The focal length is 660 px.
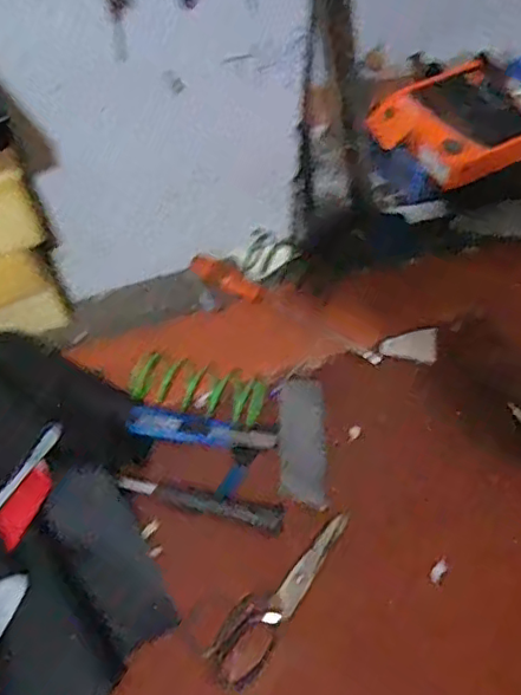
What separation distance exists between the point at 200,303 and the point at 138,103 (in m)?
0.253

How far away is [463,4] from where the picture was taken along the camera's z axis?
1040 millimetres

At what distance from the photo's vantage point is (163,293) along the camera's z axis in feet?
2.696

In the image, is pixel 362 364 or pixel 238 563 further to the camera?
pixel 362 364

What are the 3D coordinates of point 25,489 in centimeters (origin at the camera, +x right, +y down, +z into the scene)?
(-23.1, 14.0, 65.0)

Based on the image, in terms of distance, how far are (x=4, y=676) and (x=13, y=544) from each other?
11.1 cm

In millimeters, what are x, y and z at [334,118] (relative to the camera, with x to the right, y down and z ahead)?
(104, -319, 925)

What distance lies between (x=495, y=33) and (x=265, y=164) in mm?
561

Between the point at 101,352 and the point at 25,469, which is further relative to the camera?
the point at 101,352

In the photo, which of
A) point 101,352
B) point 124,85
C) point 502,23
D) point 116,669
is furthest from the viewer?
point 502,23

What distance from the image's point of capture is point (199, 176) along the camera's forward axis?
0.784 meters

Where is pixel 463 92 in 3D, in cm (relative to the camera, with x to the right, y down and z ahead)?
(27.5, -34.4, 90.0)

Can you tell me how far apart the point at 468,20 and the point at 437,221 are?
0.387 meters

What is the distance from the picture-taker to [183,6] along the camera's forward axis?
0.613 metres

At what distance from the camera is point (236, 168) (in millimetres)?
801

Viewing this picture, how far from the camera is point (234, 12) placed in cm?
62.9

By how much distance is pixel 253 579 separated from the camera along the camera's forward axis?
2.142ft

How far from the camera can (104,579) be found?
0.638 metres

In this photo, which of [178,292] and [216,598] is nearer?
[216,598]

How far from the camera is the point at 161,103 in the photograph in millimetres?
697

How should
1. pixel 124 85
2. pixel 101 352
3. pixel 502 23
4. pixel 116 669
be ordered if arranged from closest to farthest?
pixel 116 669
pixel 124 85
pixel 101 352
pixel 502 23

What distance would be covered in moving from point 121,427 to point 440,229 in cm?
53.0

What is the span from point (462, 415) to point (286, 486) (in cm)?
22.5
